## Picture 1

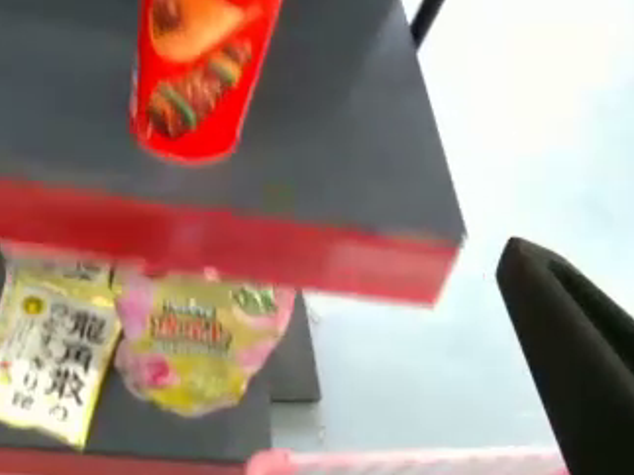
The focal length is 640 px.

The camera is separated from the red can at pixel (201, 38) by 0.282 m.
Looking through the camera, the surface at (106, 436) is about 0.628 m away.
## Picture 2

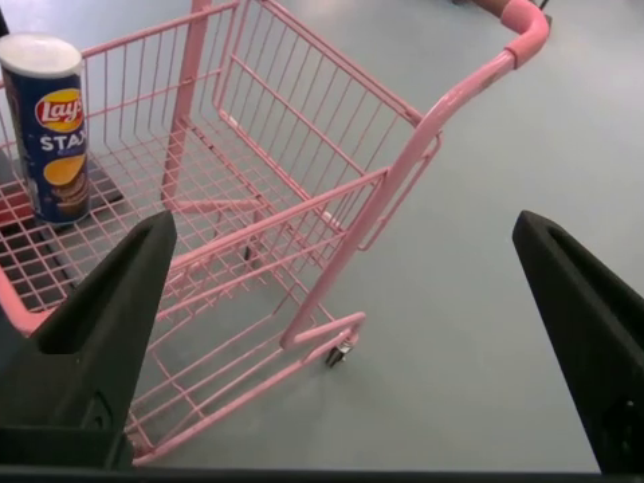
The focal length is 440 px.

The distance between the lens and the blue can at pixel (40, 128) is 0.417 m.
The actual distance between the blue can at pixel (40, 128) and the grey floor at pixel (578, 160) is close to 2.026 m.
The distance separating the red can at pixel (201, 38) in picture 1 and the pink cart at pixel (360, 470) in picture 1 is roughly 0.336 m.
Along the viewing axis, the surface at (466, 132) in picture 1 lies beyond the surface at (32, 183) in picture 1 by 1.768 m.
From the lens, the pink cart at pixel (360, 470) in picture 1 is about 0.481 m away.
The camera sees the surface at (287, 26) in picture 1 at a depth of 0.454 m.
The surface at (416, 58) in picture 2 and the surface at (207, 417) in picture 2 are 1.882 m apart.
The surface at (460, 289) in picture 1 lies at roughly 1.645 m from the camera.
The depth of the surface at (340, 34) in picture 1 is 0.467 m.
